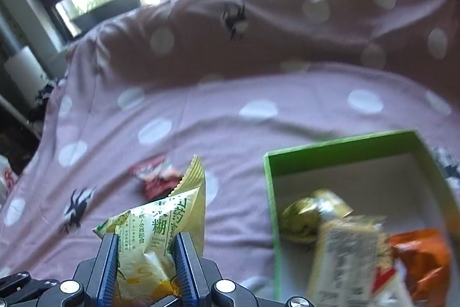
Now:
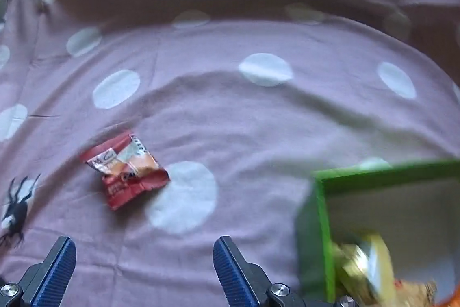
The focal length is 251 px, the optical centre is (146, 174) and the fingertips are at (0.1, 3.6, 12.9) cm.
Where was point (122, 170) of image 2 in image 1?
[156, 177]
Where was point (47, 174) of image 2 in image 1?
[103, 184]
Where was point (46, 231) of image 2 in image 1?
[99, 220]
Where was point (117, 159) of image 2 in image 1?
[154, 171]
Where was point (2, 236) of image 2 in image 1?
[63, 225]
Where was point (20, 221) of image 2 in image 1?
[79, 215]
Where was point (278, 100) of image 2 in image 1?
[265, 130]
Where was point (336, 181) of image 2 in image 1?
[280, 158]
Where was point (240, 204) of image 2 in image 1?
[233, 194]
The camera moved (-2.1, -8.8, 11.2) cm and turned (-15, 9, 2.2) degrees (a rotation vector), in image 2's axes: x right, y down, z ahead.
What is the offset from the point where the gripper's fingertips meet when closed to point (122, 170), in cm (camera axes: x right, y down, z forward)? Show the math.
Same point in image 1: (156, 177)
Lens distortion: small
With the camera's turn undone = (156, 177) rotated by (15, -9, -2.2) degrees = (115, 110)
Disparity in y = 110 - 170 = -60 px
Pixels from centre = 110 - 174 = -64 px
Depth = (focal length · move down - pixels from centre · move ahead) / disparity = (251 · (-8.8) - (-64) · 11.2) / (-60) = (-2208.8 - (-716.8)) / (-60) = -1492 / (-60) = 24.9 cm
Right of the camera = (x - centre x) · depth / focal length = (122 - 146) · 24.9 / 251 = -2.4 cm
Down from the camera = (y - centre y) · depth / focal length = (170 - 174) · 24.9 / 251 = -0.4 cm
From the fingertips = (right, down, depth) - fingertips = (-2.4, -0.4, 24.9) - (0.1, 3.6, 12.9) = (-2.5, -4.0, 12.0) cm
Between the fingers? no
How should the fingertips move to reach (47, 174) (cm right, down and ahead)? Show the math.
Same point in image 1: (103, 184)
Lens distortion: small
With the camera's turn undone = (103, 184) rotated by (15, -9, -2.2) degrees = (58, 119)
Disparity in y = 119 - 174 = -55 px
Pixels from centre = 119 - 174 = -55 px
Depth = (focal length · move down - pixels from centre · move ahead) / disparity = (251 · (-8.8) - (-55) · 11.2) / (-55) = (-2208.8 - (-616)) / (-55) = -1592.8 / (-55) = 29.0 cm
Right of the camera ≈ -12.0 cm
Down from the camera ≈ 0.0 cm
From the fingertips = (right, down, depth) - fingertips = (-12.0, 0.0, 29.0) - (0.1, 3.6, 12.9) = (-12.1, -3.6, 16.1) cm
Between the fingers? no
